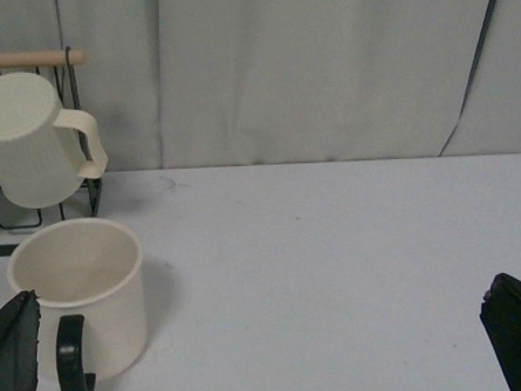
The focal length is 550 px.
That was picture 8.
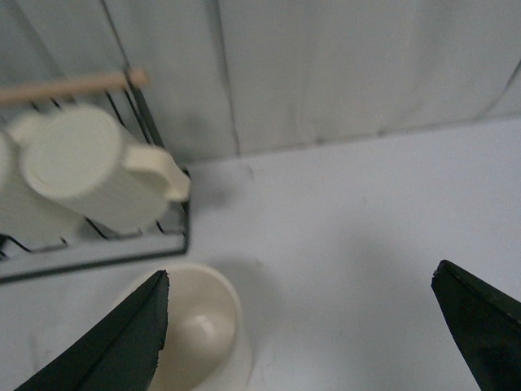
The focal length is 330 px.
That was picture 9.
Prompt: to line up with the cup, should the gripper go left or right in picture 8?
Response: Left

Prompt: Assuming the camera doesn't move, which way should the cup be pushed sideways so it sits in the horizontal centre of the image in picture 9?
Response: Right

